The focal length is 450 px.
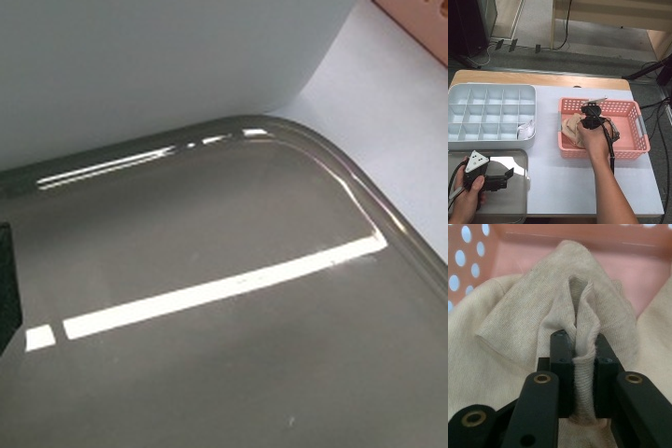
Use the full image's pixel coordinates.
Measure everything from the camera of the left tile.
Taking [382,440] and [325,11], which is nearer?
[382,440]

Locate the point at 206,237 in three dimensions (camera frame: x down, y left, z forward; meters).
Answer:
(0.004, 0.005, 0.130)

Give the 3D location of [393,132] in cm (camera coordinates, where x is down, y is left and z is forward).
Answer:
(-3.9, -7.1, 19.5)

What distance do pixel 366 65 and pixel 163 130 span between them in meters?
0.127

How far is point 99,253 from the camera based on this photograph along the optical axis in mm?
116

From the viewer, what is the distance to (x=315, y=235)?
0.467ft

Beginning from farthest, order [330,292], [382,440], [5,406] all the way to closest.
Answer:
1. [330,292]
2. [382,440]
3. [5,406]

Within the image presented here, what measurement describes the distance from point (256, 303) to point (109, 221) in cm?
4.6

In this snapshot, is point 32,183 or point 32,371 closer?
point 32,371

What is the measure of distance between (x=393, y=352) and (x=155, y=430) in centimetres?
6.9

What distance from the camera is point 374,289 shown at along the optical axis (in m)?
0.137

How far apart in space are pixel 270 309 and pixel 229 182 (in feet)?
0.146

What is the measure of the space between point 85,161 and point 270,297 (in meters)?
0.067

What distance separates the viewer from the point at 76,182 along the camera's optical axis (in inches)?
5.00

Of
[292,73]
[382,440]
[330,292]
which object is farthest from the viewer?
[292,73]

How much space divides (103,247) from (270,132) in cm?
7.9

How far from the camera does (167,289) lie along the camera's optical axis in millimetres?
116

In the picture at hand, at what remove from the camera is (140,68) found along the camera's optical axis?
119 mm

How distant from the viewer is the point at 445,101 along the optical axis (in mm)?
223

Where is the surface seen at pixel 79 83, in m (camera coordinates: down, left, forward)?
(-0.036, 0.037, 0.111)

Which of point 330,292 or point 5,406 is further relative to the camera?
point 330,292

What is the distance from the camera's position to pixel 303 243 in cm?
13.9

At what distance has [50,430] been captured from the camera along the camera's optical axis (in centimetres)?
8.9
